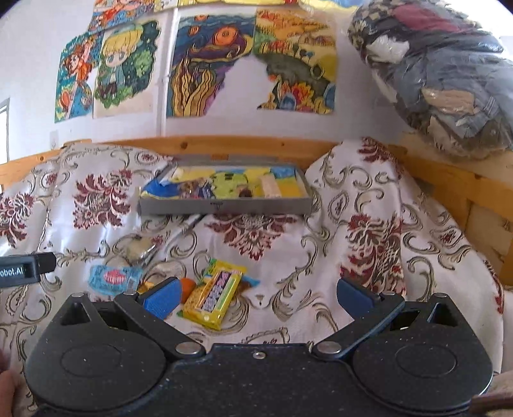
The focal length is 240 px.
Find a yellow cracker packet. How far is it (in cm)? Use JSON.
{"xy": [207, 304], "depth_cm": 28.8}
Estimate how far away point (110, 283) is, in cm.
31.5
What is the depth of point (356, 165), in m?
0.466
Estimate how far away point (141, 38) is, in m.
0.577
